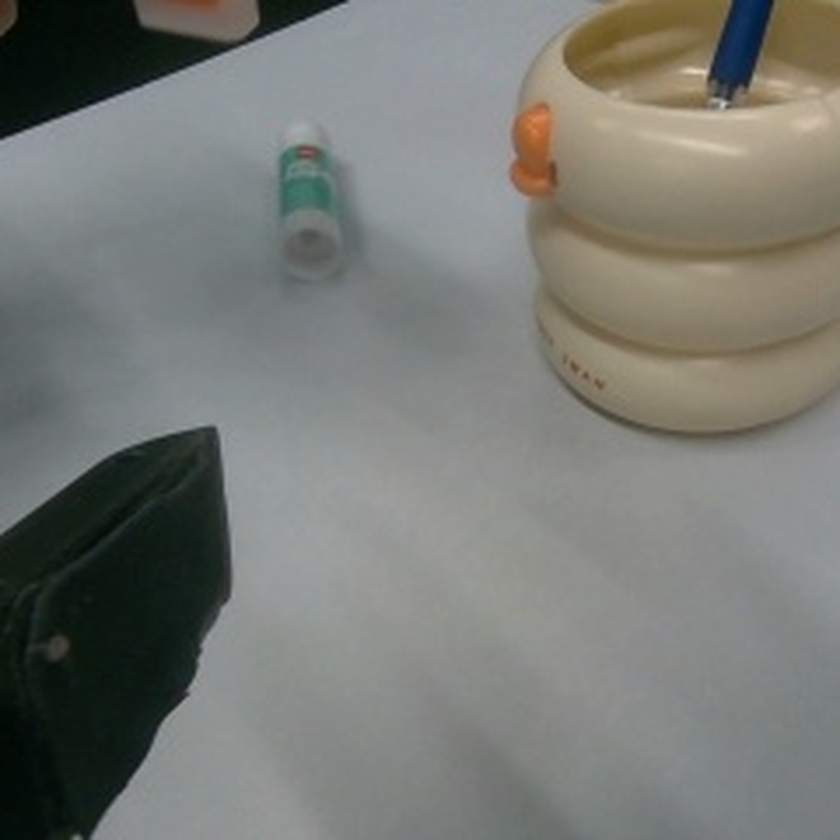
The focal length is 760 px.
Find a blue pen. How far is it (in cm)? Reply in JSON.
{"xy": [722, 75], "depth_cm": 20.7}
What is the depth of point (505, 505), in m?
0.22
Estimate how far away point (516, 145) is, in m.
0.19
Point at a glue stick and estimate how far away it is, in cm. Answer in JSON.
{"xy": [306, 166], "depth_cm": 32.6}
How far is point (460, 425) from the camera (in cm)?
24.4
